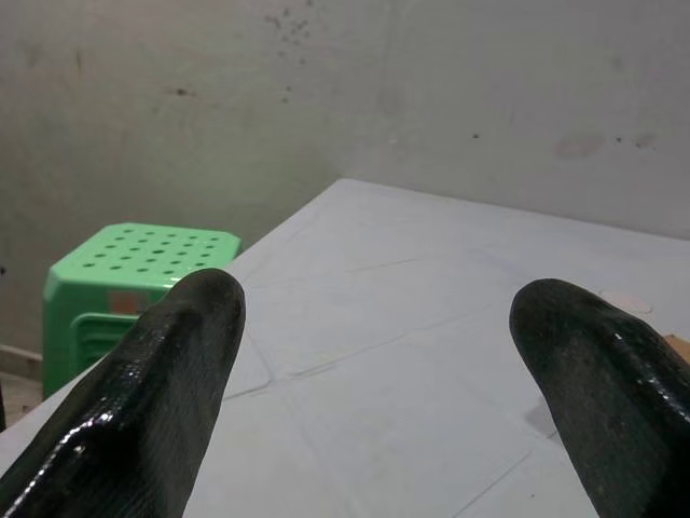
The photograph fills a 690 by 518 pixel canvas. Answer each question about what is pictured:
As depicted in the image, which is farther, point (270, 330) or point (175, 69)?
point (175, 69)

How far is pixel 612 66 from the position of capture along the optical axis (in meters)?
0.83

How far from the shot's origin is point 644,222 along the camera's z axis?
858 mm

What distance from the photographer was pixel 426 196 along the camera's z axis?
828mm

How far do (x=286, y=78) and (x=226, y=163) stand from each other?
0.20m

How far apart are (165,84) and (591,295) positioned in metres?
0.93

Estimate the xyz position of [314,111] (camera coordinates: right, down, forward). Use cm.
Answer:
(-6.6, -28.1, 84.1)

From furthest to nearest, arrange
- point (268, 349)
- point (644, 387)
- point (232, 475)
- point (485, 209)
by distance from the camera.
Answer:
point (485, 209) > point (268, 349) > point (232, 475) > point (644, 387)

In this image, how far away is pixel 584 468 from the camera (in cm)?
7.6

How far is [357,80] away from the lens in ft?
2.71

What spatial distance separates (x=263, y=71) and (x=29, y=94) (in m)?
0.49

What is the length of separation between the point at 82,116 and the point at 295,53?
18.09 inches

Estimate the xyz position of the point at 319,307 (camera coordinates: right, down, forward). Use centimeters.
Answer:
(-2.2, 3.7, 33.4)

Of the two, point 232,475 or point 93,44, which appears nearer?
point 232,475

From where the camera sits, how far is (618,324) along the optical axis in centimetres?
7.3

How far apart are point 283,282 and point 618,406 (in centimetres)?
31.4

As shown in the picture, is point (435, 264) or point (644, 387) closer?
point (644, 387)

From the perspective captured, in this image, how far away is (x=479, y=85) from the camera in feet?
2.73

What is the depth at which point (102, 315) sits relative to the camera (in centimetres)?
63.9

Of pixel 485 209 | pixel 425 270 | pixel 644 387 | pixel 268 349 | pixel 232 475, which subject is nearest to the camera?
pixel 644 387

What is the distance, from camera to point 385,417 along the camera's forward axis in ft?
0.76

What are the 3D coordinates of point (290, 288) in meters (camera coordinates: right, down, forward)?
(-0.047, 0.025, 0.357)

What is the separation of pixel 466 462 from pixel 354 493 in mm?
60
